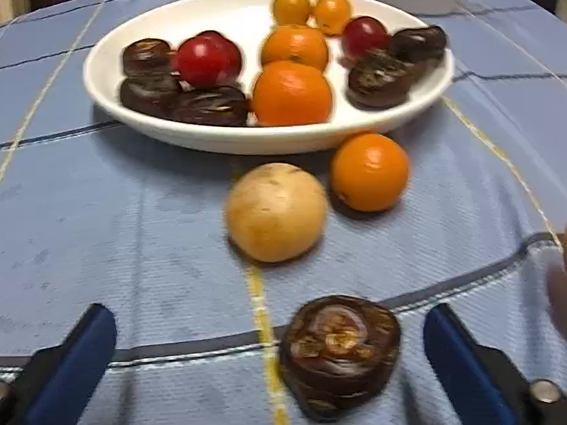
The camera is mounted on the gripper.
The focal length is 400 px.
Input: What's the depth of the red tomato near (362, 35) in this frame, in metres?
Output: The depth is 0.259 m.
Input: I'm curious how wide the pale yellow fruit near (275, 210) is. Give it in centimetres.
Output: It measures about 4.3 cm.
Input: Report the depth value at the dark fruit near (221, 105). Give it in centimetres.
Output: Around 20.1 cm.
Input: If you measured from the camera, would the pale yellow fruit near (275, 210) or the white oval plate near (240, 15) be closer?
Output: The pale yellow fruit is closer to the camera.
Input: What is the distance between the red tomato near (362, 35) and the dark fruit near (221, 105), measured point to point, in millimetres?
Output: The distance is about 127 mm.
